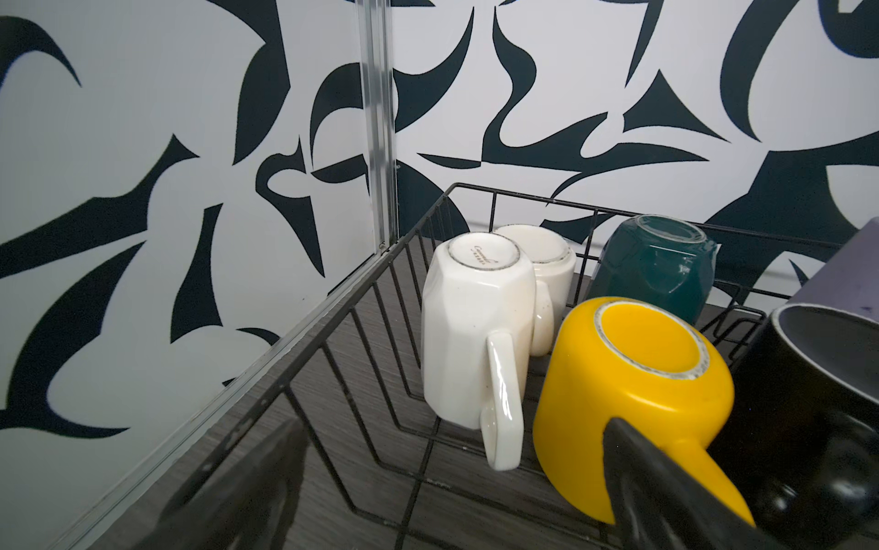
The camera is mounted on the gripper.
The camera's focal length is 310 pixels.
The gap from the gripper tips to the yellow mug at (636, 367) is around 92 millimetres.
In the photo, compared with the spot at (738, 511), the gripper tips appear higher.
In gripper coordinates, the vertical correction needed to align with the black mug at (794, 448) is 54 millimetres down.
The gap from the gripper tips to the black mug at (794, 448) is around 179 millimetres.
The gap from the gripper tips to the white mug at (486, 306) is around 62 millimetres.
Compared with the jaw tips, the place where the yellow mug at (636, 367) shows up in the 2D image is higher.
